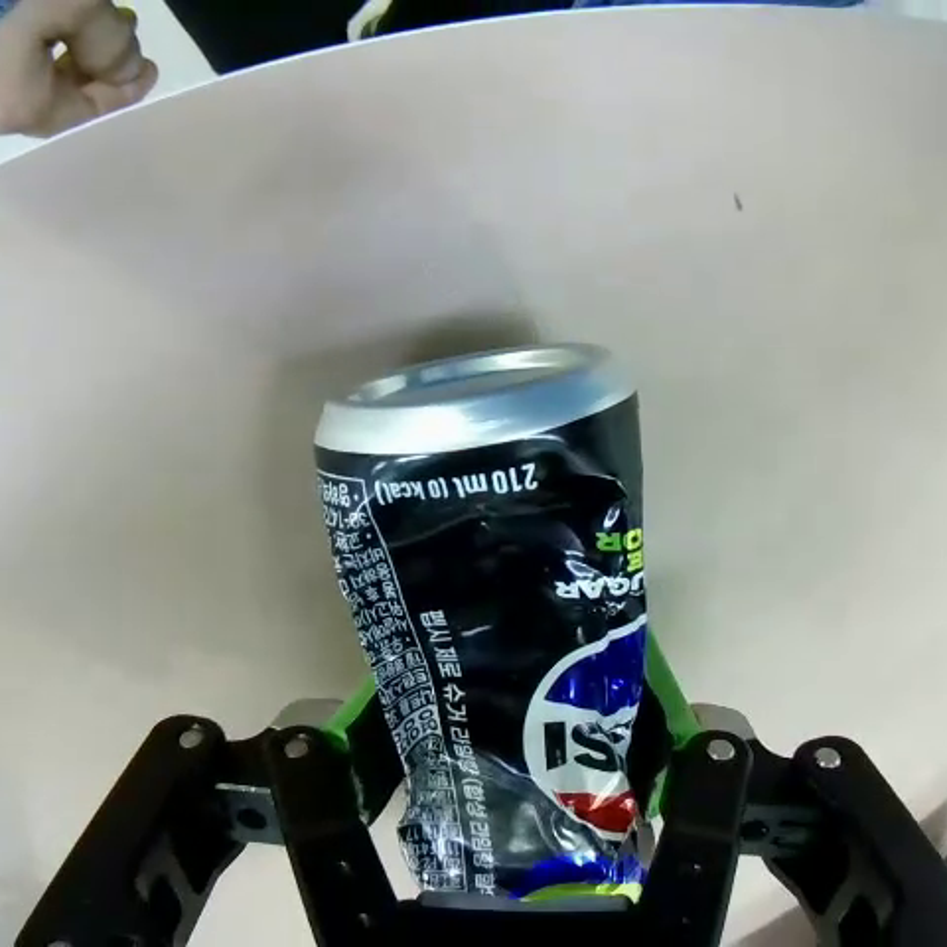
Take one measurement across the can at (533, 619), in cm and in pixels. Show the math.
Physical size ≈ 4.4 cm
Edges: (360, 634), (645, 611)
Size in pixels = sqrt((645 - 360)^2 + (634 - 611)^2) = 286 px
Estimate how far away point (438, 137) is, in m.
0.122
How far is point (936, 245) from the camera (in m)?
0.154
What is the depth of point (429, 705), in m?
0.108
